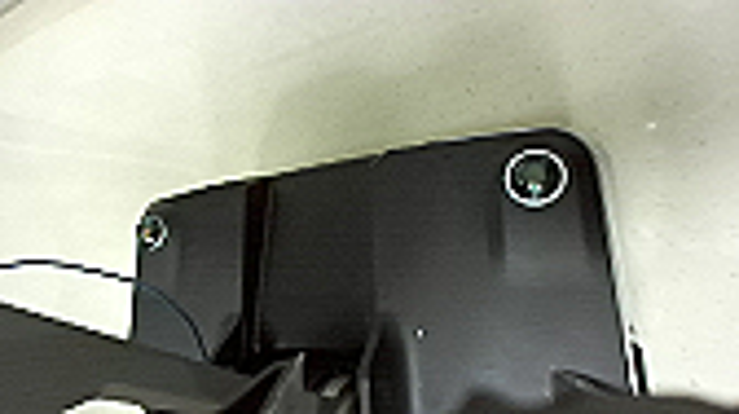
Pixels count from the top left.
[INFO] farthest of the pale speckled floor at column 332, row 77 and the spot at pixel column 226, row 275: the pale speckled floor at column 332, row 77
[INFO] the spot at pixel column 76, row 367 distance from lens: 0.221 m
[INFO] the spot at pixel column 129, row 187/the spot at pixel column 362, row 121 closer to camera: the spot at pixel column 362, row 121
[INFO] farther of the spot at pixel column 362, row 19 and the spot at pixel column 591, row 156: the spot at pixel column 362, row 19
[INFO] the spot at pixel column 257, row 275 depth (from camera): 0.536 m
